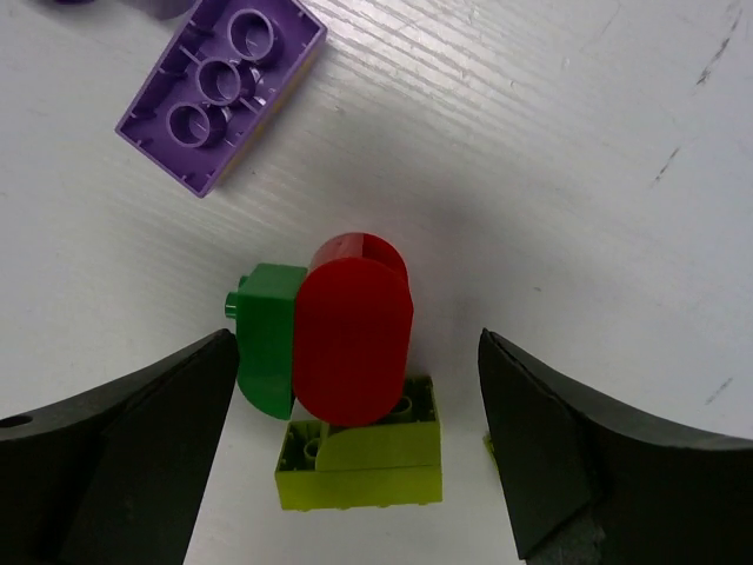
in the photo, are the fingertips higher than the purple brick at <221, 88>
no
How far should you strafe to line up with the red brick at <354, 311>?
0.1 centimetres to the left
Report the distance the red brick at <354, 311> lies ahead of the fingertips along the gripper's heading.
approx. 0.7 centimetres
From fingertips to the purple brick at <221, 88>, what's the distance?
approx. 8.8 centimetres
